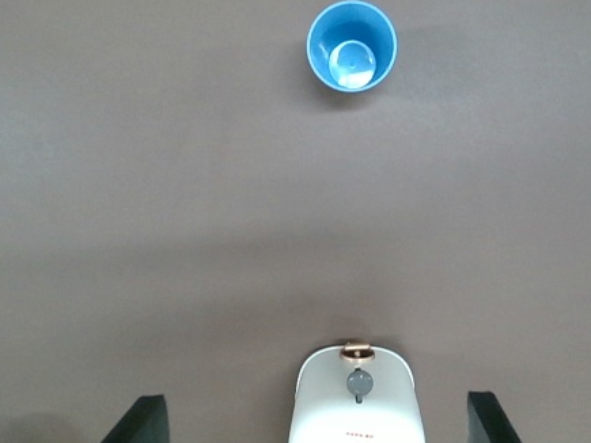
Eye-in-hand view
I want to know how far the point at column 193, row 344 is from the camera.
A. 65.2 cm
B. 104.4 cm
A
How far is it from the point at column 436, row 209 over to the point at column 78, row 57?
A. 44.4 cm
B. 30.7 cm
A
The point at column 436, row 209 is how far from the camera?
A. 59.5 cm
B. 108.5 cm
A
